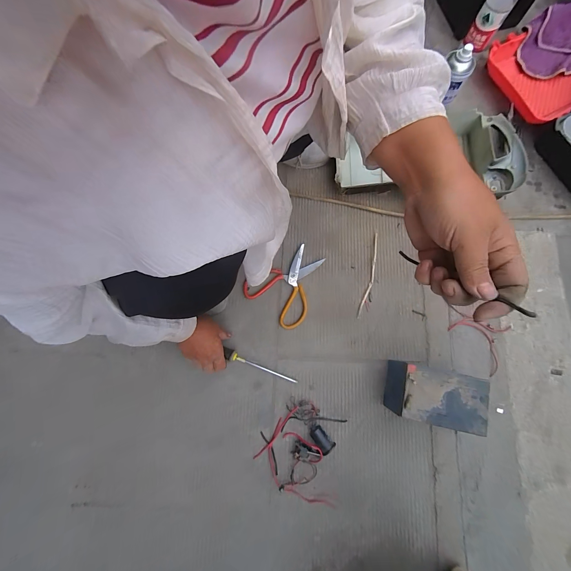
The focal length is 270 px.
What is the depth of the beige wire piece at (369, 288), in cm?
62.5
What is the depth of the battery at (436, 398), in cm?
52.5
